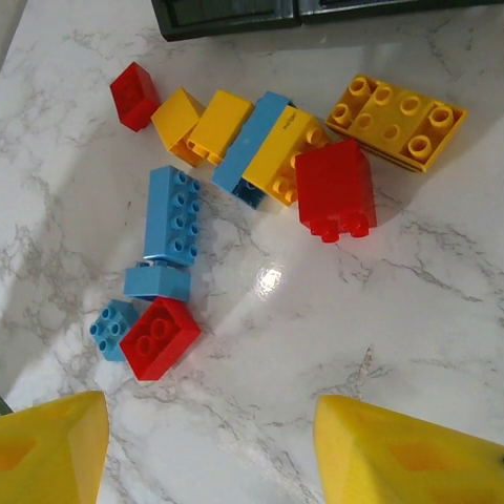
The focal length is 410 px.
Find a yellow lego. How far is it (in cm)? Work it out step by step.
Pixel: (214, 133)
Edges: (200, 157), (237, 96)
Size in the image = √((237 - 200)² + (157 - 96)²) = 71 px
Real size ≈ 4.4 cm
Distance = focal length · real size / size in the image = 410 · 4.4 / 71 = 25.4 cm
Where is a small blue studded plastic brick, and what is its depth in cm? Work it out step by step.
Pixel: (117, 319)
Edges: (103, 355), (120, 301)
Size in the image = √((120 - 103)² + (355 - 301)²) = 57 px
Real size ≈ 4.0 cm
Distance = focal length · real size / size in the image = 410 · 4.0 / 57 = 28.8 cm
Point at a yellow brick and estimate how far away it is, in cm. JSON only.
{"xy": [405, 126], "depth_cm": 20.4}
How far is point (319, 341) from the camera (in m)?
0.224
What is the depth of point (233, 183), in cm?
24.4
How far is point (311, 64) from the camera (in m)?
0.268
